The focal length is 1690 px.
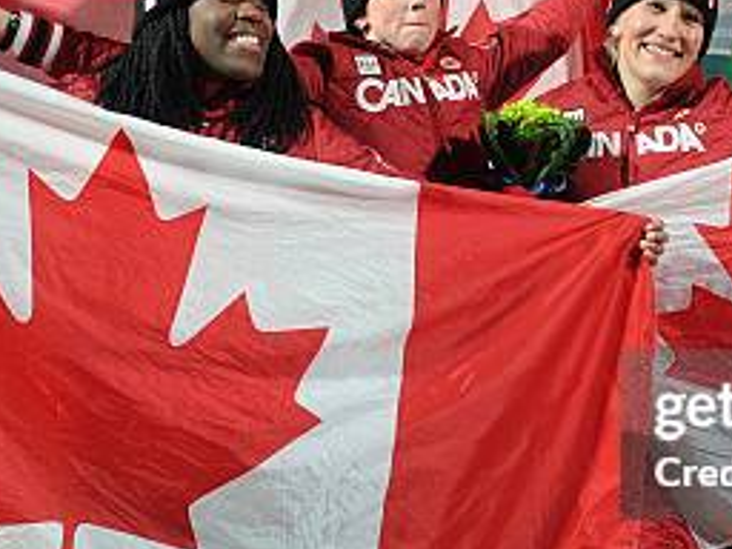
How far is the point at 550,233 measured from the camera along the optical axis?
224cm

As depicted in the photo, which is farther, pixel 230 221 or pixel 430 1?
pixel 430 1

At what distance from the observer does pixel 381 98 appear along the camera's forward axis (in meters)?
2.77

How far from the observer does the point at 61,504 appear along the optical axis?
2163mm

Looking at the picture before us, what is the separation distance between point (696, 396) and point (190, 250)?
77 cm

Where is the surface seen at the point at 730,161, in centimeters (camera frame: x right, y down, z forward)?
(54, -17, 248)

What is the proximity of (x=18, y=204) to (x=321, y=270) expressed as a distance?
40 cm

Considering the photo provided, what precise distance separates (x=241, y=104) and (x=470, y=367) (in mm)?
495

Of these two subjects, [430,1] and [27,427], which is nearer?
[27,427]

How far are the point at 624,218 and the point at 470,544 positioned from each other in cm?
47

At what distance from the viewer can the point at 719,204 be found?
2.48 m

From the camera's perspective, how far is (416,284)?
2.24 m

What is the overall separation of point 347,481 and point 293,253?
1.01 feet

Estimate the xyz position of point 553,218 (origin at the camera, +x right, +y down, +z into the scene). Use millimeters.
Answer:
(250, -74, 2242)

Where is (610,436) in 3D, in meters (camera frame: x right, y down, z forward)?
(0.32, 0.21, 2.19)

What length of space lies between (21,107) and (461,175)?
0.82m

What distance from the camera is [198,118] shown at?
2.34 metres

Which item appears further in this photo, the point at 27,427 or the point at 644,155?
the point at 644,155

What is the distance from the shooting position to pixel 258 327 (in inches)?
87.1

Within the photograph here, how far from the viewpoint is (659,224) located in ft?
7.50

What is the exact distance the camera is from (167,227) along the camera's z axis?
2.21 meters
